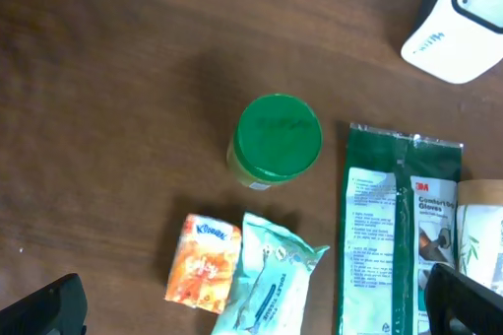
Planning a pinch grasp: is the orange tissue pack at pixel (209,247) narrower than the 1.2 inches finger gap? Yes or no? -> no
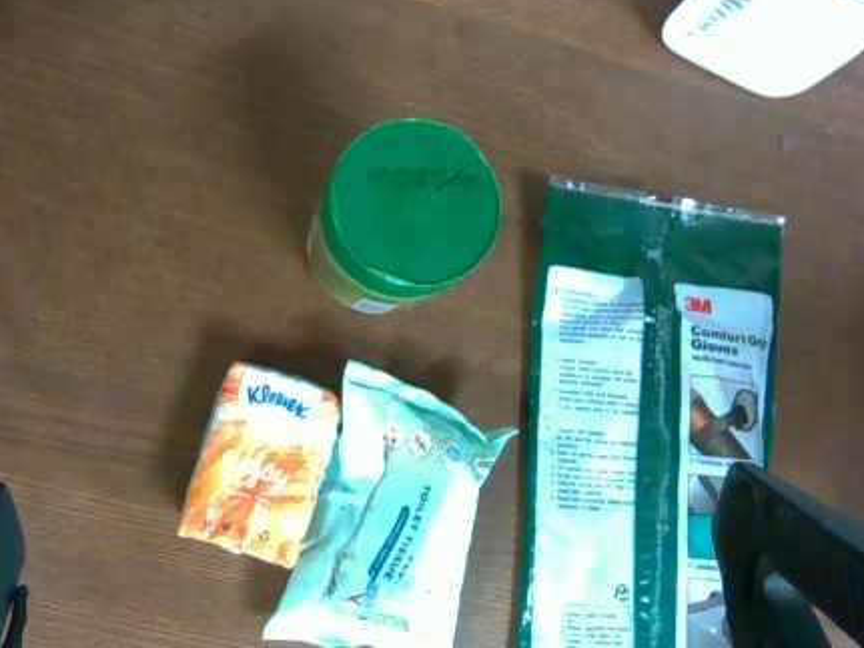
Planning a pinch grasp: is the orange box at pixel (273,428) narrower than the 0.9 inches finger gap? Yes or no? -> no
